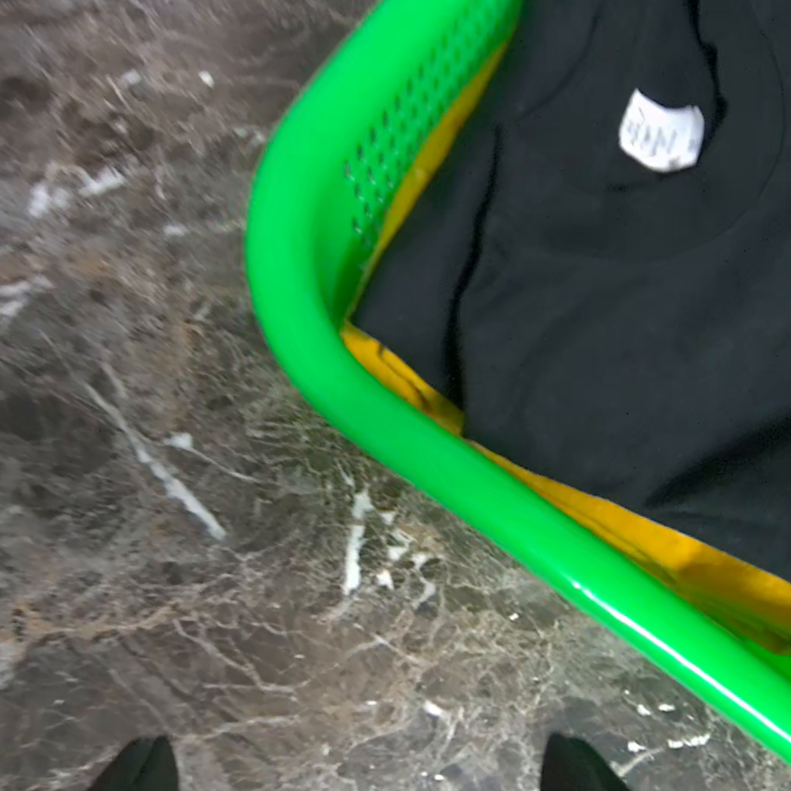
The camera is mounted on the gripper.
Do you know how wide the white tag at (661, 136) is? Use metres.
0.031 metres
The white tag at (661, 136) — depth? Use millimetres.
214 millimetres
